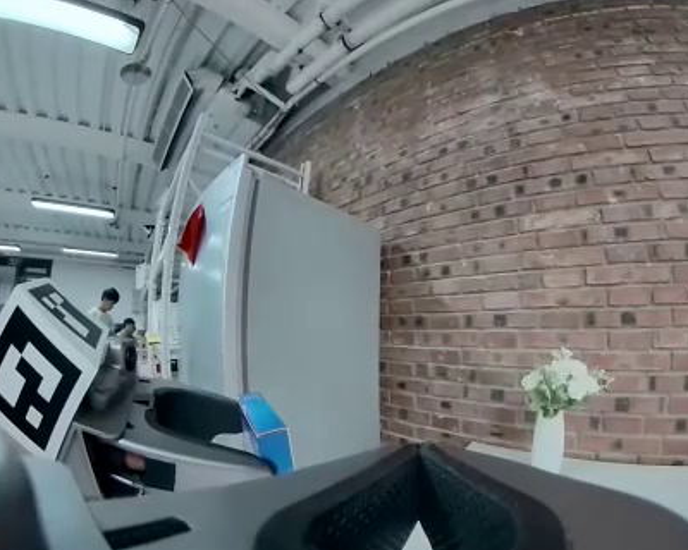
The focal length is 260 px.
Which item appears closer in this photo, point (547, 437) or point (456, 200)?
point (547, 437)

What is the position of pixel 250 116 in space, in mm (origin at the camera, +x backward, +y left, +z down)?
(-1889, 730, -1166)

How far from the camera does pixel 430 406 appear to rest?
2.604 feet

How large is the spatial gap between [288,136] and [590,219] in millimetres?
2066

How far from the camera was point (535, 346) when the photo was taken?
0.576 m

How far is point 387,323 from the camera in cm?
99.2

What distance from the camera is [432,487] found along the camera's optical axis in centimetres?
7.4

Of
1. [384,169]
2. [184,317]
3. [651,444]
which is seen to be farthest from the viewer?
[384,169]

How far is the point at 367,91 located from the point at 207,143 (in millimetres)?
882

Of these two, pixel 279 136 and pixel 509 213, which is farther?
pixel 279 136

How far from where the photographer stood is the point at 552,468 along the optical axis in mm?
356

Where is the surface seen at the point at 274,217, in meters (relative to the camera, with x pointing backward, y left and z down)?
(-0.691, 0.178, -0.146)

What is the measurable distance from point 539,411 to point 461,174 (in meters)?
0.807

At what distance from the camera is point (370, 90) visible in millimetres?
1384

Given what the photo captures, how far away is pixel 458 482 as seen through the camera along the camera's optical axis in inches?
2.41

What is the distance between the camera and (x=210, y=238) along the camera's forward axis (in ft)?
2.270

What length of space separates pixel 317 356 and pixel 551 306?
2.238 feet

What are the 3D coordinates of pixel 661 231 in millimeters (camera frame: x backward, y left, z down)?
(-365, -786, -167)

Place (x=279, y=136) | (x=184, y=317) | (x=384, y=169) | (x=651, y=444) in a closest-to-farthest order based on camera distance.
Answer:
(x=651, y=444), (x=184, y=317), (x=384, y=169), (x=279, y=136)

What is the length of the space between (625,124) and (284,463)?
1.085m

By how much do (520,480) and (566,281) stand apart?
2.423 ft

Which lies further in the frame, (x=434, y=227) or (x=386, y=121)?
(x=386, y=121)

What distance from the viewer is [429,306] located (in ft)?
2.840
